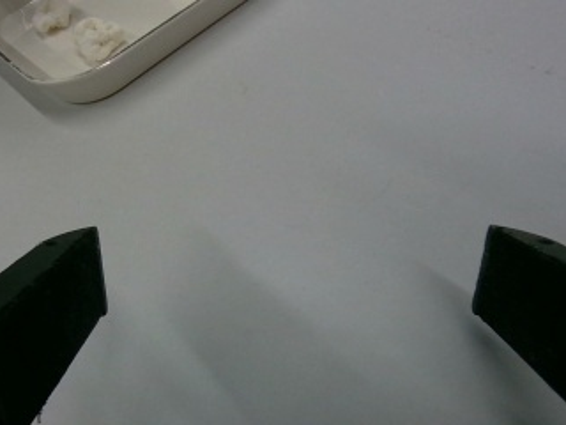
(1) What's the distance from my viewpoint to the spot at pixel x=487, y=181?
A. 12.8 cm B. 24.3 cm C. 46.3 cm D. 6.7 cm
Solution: A.
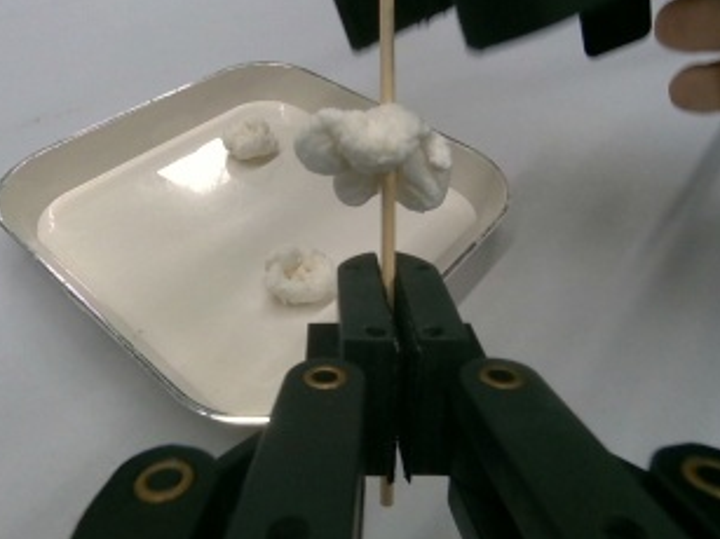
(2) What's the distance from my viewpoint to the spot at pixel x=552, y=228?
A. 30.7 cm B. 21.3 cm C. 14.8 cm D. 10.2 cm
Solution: B.
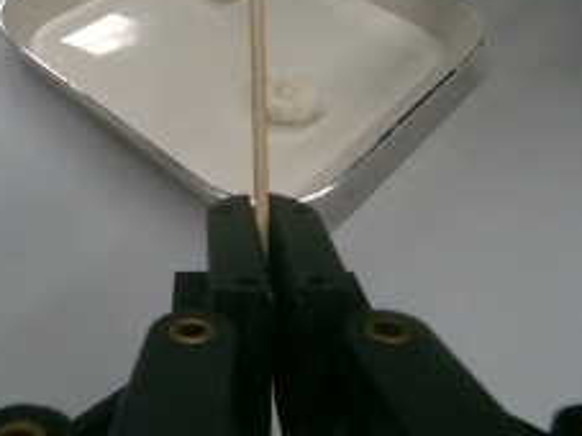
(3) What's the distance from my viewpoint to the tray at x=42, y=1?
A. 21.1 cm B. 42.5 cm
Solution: A.
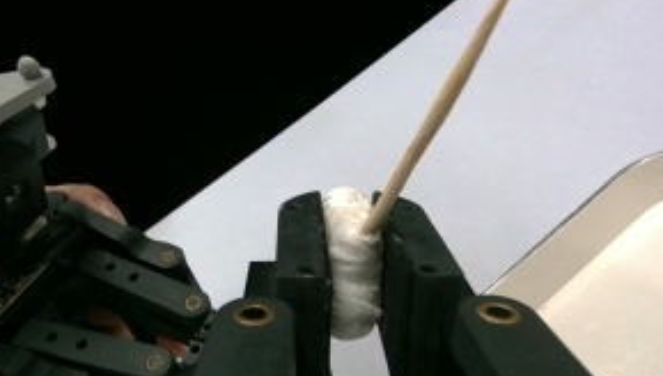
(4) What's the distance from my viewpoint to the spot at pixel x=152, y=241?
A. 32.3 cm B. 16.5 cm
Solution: B.
